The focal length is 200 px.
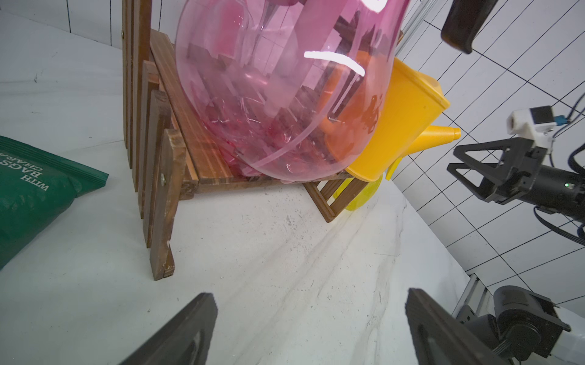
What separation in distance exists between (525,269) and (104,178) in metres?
0.920

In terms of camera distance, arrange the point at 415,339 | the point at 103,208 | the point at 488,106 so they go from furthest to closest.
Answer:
the point at 488,106 → the point at 103,208 → the point at 415,339

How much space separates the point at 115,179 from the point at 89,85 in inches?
7.04

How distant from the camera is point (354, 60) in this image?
12.3 cm

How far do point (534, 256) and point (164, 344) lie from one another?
2.726ft

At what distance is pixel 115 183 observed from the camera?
0.803ft

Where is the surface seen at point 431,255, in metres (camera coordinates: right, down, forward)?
(0.363, 0.186, 0.560)

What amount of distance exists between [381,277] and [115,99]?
1.774 feet

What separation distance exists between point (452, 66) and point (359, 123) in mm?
721

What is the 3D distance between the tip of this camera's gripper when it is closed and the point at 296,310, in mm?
201

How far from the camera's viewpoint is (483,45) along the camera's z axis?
0.585m

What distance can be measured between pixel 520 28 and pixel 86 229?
956 millimetres

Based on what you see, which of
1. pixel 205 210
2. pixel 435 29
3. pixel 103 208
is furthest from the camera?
pixel 435 29

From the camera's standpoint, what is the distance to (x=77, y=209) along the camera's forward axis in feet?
0.691

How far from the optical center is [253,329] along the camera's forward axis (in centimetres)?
22.7

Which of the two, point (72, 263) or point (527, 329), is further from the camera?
point (527, 329)

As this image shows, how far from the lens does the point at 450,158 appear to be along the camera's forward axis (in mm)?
655

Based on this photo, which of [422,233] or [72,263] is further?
[422,233]

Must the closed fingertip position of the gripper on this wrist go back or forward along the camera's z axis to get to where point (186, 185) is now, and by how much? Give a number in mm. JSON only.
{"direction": "forward", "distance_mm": 51}

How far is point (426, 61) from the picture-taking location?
2.241 ft

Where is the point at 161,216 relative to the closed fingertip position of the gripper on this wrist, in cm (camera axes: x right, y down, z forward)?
(-10.8, -2.5, 6.6)

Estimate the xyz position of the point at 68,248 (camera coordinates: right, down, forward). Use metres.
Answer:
(-0.212, 0.057, 0.188)

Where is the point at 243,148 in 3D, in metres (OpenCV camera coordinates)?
(-0.039, -0.022, 0.146)

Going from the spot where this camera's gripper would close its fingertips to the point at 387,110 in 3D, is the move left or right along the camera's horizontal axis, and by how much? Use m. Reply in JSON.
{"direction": "right", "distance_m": 0.092}

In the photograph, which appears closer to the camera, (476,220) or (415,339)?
(415,339)

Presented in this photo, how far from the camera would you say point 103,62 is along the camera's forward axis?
356 millimetres

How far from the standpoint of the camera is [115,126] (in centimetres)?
29.2
